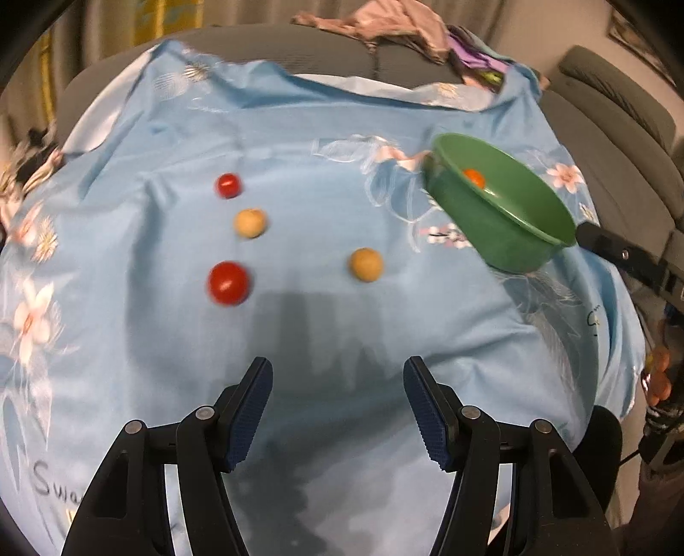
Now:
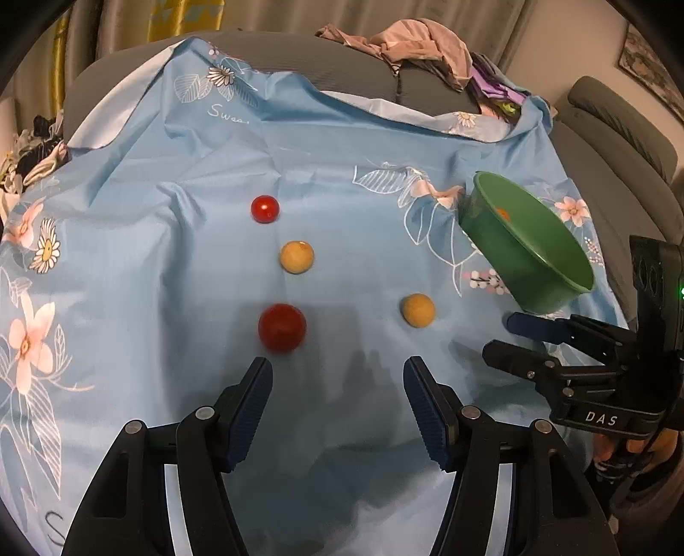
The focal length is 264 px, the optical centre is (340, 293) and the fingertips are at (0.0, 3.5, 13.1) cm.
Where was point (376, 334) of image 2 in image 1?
[319, 290]
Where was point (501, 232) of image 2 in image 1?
[463, 189]
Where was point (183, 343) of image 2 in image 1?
[149, 305]
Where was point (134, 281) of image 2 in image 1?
[112, 257]
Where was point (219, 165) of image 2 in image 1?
[190, 152]
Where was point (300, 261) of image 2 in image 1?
[253, 226]
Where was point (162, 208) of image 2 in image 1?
[137, 193]
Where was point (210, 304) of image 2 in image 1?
[175, 270]
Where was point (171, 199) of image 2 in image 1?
[145, 185]
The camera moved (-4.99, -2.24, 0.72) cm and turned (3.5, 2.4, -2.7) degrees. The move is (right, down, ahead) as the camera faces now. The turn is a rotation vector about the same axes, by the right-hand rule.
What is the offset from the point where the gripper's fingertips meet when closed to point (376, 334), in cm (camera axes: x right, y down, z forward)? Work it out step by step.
In image 1: (319, 290)
Lens distortion: small
Without the rotation = (319, 290) rotated by (-3.5, -2.4, 2.7) degrees = (308, 305)
Parallax in x = 308 - 376 = -68 px
Pixels from centre = 308 - 340 = -32 px
Depth = (focal length * move right - pixels from centre * move ahead) / parallax = (264 * (-4.99) - (-32) * 0.72) / (-68) = (-1317.36 - (-23.04)) / (-68) = -1294.32 / (-68) = 19.0 cm
Right of the camera = (x - centre x) * depth / focal length = (376 - 340) * 19.0 / 264 = 2.6 cm
Down from the camera = (y - centre y) * depth / focal length = (334 - 293) * 19.0 / 264 = 3.0 cm
From the fingertips = (right, down, depth) - fingertips = (2.6, 3.0, 19.0) - (0.0, 3.5, 13.1) = (2.6, -0.5, 5.9) cm
Would the fingertips close on that exact spot? no
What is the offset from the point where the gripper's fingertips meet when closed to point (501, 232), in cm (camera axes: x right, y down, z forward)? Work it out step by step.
In image 1: (463, 189)
Lens distortion: too large to triangulate
Depth ≈ 21.4 cm
Right of the camera ≈ 15.3 cm
Down from the camera ≈ -5.8 cm
From the fingertips = (right, down, depth) - fingertips = (15.3, -5.8, 21.4) - (0.0, 3.5, 13.1) = (15.3, -9.3, 8.3) cm
Would the fingertips close on that exact spot? no
